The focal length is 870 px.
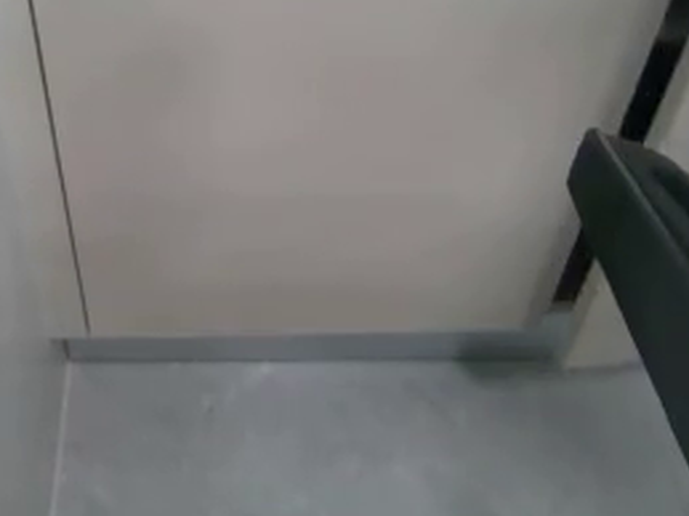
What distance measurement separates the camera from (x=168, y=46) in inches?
21.69

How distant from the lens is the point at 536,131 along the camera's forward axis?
25.99 inches

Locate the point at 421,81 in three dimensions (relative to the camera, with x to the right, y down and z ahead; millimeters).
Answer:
(50, -122, 605)

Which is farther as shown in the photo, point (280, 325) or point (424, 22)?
point (280, 325)

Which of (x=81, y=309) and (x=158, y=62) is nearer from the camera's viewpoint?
(x=158, y=62)

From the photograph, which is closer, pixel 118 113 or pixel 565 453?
pixel 118 113

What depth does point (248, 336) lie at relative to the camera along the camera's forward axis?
2.770 ft

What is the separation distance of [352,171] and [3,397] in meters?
0.30

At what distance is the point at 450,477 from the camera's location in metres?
0.84

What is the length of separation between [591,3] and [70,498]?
0.59m

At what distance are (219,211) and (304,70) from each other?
5.79 inches

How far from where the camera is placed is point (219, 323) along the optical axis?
783mm

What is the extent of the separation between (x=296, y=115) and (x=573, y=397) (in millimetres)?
456

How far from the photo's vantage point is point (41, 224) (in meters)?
0.65

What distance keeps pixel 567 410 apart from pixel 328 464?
243 millimetres

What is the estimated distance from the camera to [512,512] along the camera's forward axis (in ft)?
2.72

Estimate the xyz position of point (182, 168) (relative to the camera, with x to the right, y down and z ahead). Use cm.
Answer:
(-12.2, -6.7, 63.4)

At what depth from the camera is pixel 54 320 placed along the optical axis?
745 millimetres

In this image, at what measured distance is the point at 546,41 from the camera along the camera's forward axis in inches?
23.47

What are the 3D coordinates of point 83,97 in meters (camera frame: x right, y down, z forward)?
(-0.180, -0.111, 0.572)

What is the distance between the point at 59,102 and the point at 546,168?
14.52 inches
